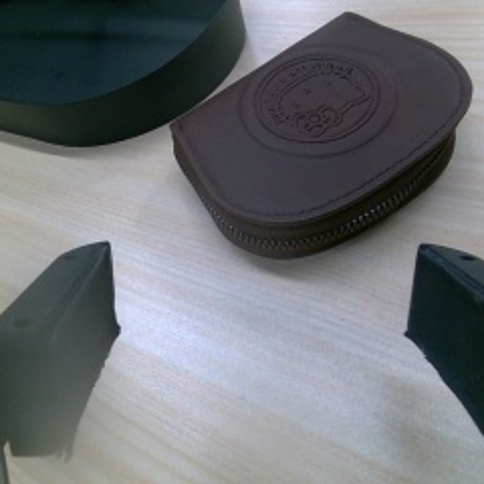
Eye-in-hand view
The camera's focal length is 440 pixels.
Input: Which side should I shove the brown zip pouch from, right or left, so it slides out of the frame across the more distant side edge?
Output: right
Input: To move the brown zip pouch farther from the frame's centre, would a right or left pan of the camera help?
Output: left
